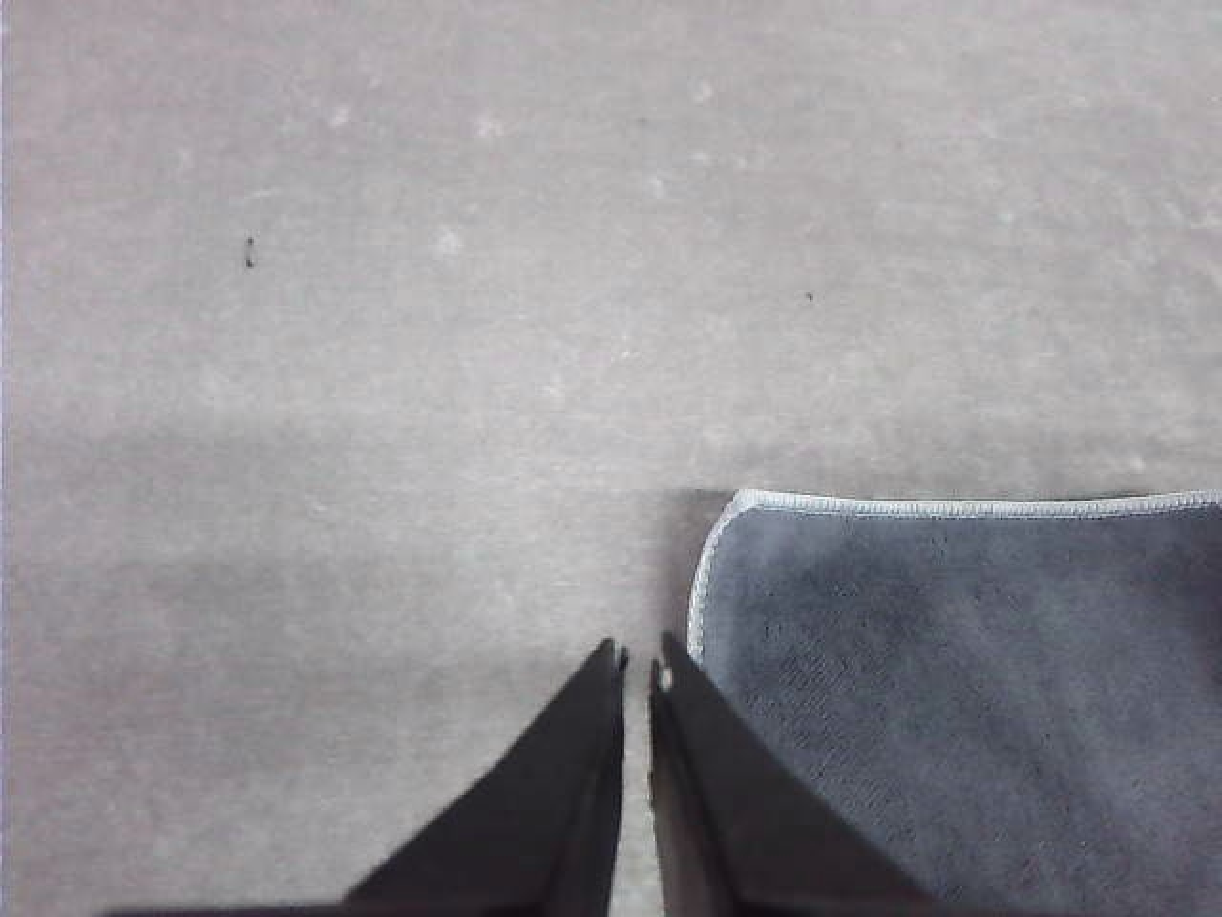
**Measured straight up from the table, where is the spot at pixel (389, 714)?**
0.000 m

